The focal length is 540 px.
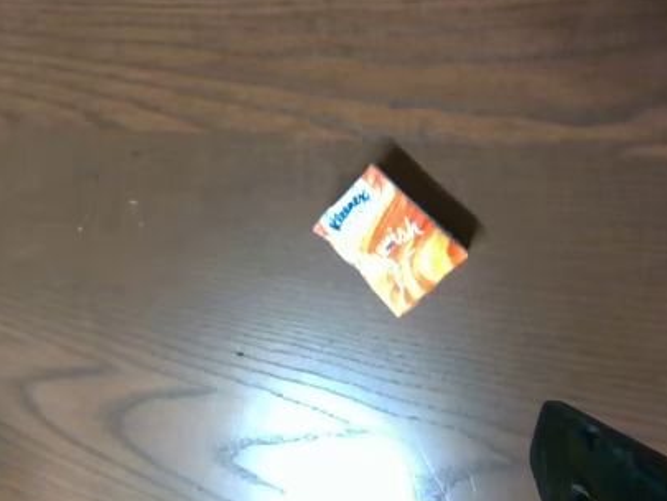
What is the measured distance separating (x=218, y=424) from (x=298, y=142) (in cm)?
20.3

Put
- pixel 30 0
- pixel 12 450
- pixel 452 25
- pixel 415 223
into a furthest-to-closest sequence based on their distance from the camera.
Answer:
pixel 12 450 → pixel 30 0 → pixel 452 25 → pixel 415 223

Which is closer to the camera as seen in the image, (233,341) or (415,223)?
(415,223)

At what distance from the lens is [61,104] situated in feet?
1.263

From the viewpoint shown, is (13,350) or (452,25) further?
(13,350)

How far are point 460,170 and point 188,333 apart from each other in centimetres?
21.0

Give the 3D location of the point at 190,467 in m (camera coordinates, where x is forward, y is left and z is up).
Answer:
(0.377, 0.105, -0.159)

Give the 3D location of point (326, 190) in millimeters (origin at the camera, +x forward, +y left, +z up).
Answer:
(342, 5, 38)

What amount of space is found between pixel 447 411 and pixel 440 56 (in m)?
0.209

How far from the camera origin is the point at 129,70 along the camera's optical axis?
0.370m

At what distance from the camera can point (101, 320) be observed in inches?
15.26

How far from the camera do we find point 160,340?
376 millimetres

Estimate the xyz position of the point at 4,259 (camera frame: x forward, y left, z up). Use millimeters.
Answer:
(407, 272, -7)

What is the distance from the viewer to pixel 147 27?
1.196ft

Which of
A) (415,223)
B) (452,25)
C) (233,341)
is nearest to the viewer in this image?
(415,223)

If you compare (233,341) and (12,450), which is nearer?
(233,341)

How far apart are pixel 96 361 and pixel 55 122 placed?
0.189 metres

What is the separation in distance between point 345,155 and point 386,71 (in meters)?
0.055

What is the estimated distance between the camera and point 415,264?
11.81 inches

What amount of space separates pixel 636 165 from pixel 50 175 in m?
0.387

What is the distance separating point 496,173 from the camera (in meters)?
0.320

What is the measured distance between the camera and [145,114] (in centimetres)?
36.9

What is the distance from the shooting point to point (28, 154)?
0.395 m
